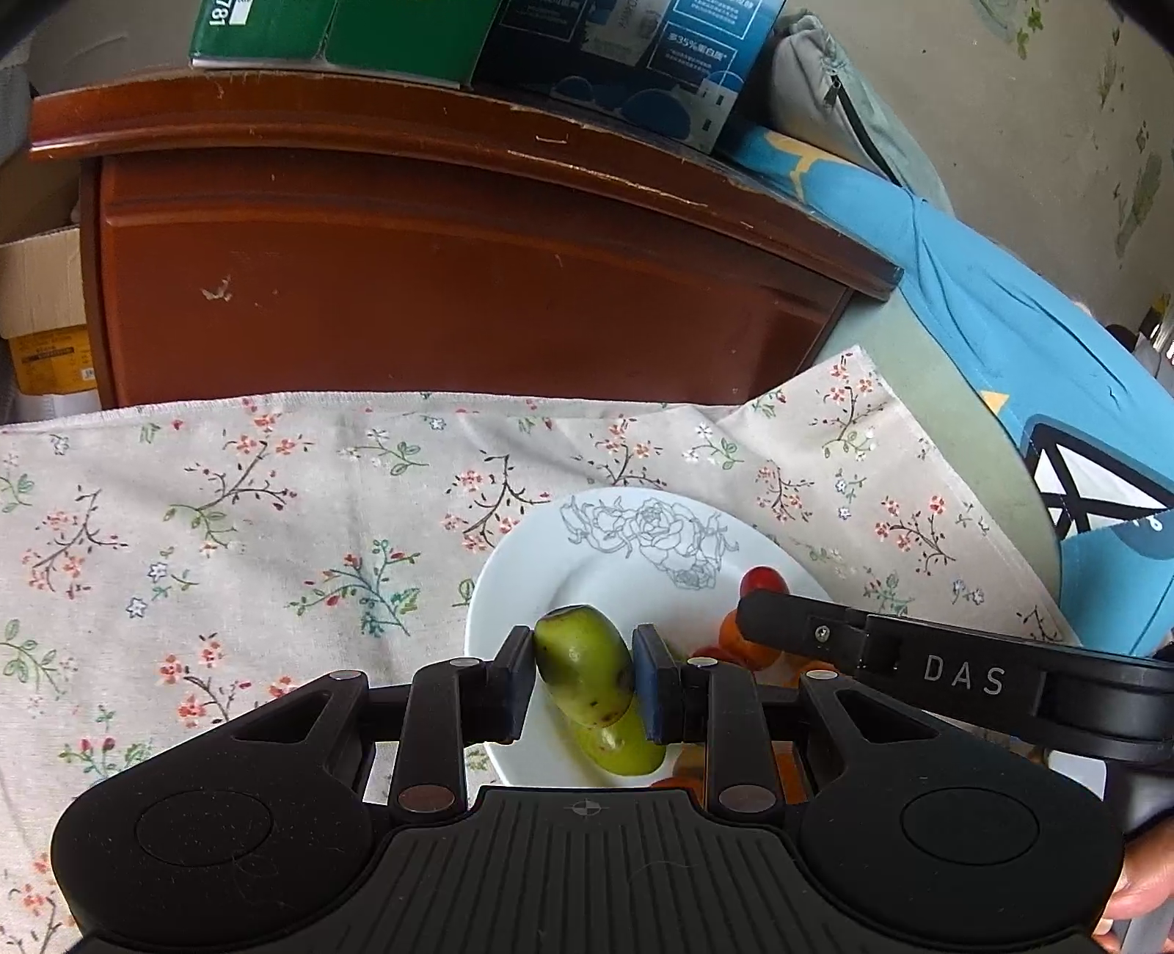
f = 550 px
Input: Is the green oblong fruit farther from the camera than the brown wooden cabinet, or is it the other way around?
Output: The farther one is the brown wooden cabinet.
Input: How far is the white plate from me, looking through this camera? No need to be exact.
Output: The white plate sits about 23 centimetres away.
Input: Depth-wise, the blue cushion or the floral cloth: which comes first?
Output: That's the floral cloth.
